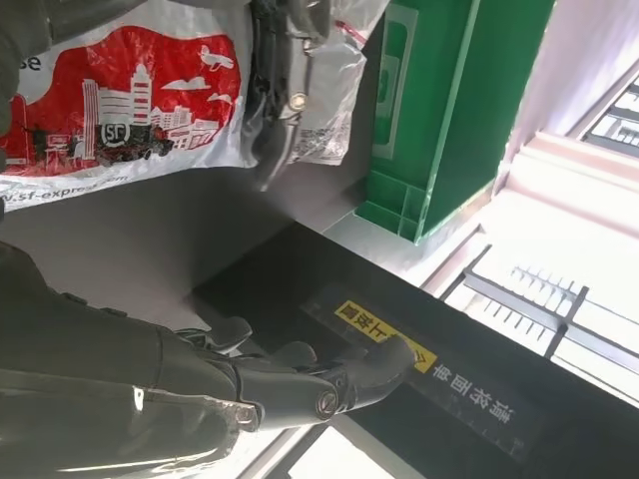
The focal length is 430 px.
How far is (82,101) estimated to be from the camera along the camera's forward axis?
16.6 cm

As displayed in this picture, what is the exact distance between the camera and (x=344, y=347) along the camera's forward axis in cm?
33.1

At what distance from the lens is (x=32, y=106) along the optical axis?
0.15m

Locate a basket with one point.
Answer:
[435,100]

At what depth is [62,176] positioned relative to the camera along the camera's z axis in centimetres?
17.7

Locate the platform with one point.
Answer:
(177, 230)

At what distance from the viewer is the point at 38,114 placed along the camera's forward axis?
158mm

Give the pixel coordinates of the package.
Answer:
(126, 90)

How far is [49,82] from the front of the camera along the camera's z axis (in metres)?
0.15

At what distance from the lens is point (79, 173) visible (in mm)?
182

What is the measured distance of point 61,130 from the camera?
0.17 meters
